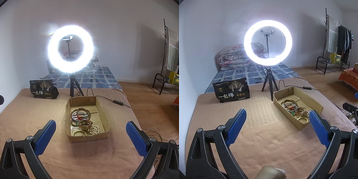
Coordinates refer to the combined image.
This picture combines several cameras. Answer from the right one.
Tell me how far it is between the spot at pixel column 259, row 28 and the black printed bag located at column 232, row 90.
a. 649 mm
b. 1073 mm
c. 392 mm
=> c.
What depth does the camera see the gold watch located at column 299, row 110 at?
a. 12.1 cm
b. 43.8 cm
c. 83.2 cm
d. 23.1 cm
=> b.
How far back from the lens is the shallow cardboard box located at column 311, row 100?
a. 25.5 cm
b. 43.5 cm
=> b.
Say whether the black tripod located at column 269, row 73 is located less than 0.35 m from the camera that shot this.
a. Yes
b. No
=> b.
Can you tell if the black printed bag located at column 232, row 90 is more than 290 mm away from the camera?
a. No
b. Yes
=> b.
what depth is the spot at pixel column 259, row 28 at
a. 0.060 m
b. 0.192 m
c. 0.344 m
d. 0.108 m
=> c.
